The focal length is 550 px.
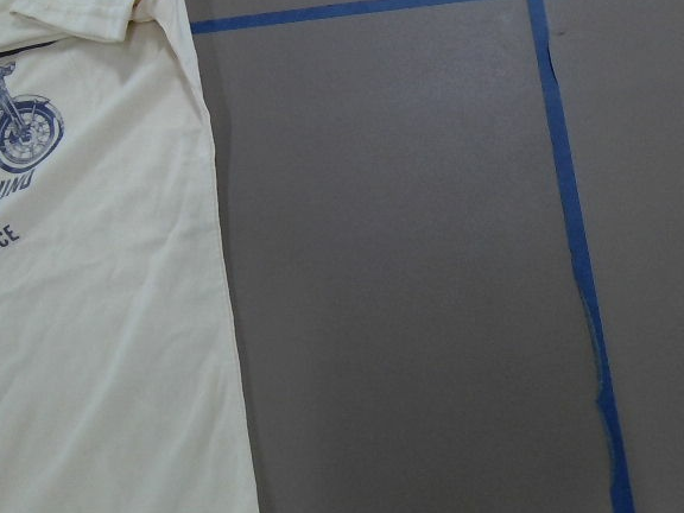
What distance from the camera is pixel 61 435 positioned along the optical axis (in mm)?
302

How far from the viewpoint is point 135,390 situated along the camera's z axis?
11.95 inches

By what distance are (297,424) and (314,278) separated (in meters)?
0.08

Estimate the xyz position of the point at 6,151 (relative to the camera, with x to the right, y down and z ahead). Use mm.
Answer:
(-218, -68, 360)

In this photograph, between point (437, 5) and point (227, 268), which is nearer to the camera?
point (227, 268)

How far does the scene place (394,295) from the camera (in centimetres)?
30.2

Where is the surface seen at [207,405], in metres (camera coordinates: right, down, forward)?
(-0.072, 0.080, 0.297)

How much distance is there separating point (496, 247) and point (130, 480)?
0.23m

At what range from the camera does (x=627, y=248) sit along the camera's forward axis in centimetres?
29.2

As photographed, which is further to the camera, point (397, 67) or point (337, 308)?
point (397, 67)

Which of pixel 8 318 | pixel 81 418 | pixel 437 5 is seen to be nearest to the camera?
pixel 81 418

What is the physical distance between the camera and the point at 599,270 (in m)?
0.29

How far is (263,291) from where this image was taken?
31.3 centimetres

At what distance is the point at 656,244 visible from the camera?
0.955ft

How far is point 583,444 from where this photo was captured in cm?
26.9

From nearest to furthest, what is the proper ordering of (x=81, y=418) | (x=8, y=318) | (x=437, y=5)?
(x=81, y=418) → (x=8, y=318) → (x=437, y=5)

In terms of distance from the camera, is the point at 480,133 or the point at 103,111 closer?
the point at 480,133

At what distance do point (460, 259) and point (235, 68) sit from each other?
0.19m

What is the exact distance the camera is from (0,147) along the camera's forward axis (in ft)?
1.18

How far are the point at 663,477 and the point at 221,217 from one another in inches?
10.58

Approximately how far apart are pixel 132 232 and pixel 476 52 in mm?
237

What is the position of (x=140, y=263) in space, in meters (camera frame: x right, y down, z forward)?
(-0.118, 0.004, 0.325)
